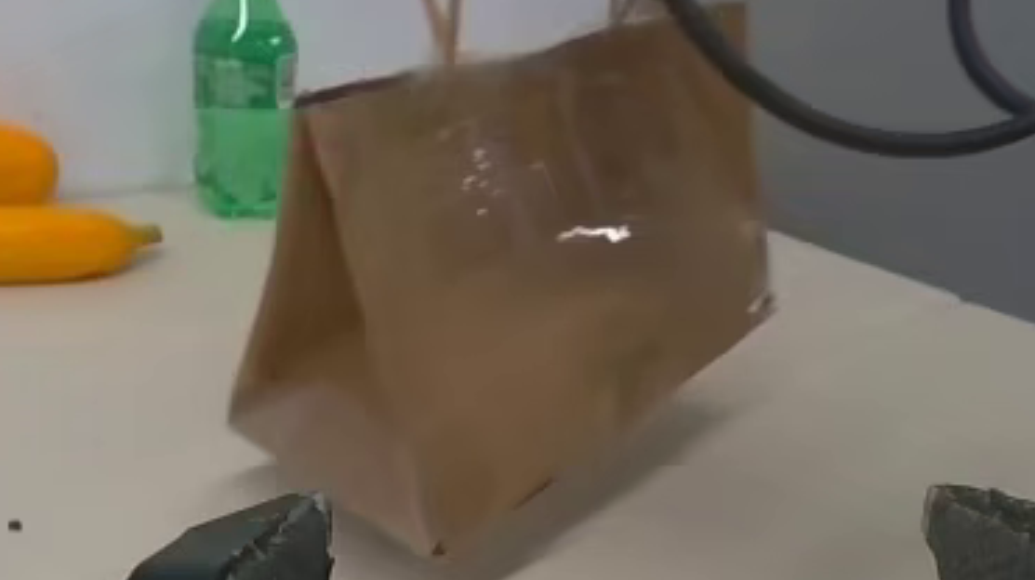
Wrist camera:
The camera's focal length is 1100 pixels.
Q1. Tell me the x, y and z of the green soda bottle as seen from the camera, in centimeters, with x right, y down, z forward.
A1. (-18.0, -20.8, 65.0)

